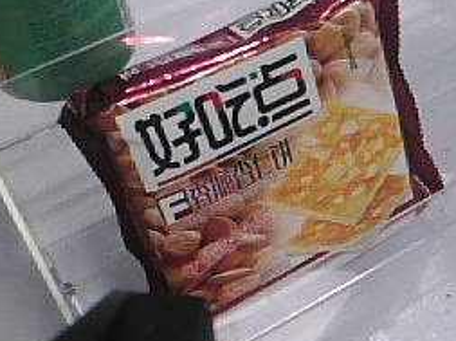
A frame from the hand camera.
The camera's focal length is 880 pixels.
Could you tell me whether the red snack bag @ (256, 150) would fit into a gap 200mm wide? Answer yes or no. yes
